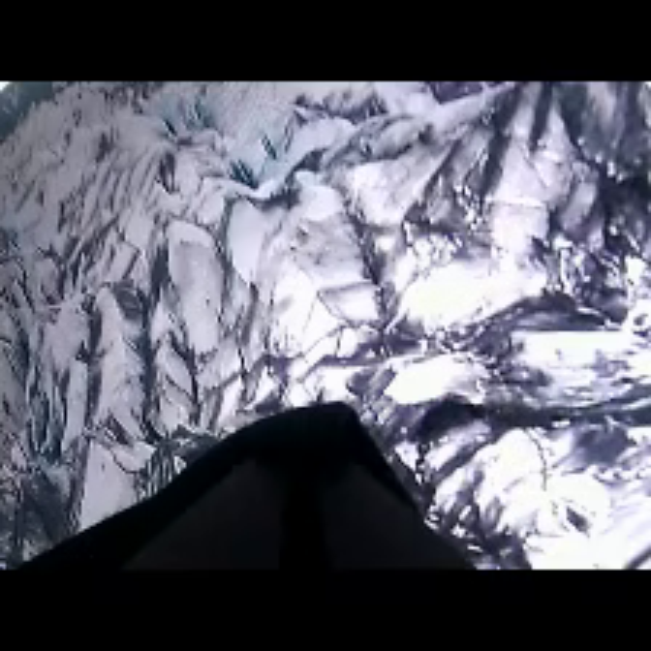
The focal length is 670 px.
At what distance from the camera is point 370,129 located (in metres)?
0.265

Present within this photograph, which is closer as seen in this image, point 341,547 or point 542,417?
point 341,547

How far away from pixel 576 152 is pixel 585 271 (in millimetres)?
42

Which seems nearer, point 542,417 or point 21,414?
point 542,417

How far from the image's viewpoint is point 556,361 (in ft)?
0.761

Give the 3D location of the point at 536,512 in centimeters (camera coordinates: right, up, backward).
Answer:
(8.7, -5.2, -22.9)

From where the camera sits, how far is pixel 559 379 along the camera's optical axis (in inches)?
9.09

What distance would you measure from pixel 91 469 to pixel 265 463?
198mm

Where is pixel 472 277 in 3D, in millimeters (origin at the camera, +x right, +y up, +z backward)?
(70, 31, -248)

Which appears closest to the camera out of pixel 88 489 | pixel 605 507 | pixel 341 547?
pixel 341 547

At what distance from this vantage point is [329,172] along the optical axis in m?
0.272

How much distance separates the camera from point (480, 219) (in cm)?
24.4

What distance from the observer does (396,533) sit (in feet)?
0.360

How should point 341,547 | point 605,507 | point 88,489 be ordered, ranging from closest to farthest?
point 341,547 < point 605,507 < point 88,489

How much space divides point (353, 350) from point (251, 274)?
0.056 metres

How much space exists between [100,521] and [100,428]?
0.043m

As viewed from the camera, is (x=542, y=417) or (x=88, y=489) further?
(x=88, y=489)

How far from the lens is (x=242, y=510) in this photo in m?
0.118

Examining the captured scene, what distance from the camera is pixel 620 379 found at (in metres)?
0.222

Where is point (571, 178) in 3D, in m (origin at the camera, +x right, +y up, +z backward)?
(0.100, 0.063, -0.233)

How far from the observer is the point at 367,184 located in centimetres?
26.5

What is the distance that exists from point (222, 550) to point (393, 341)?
6.66 inches

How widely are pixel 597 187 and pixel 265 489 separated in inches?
6.81
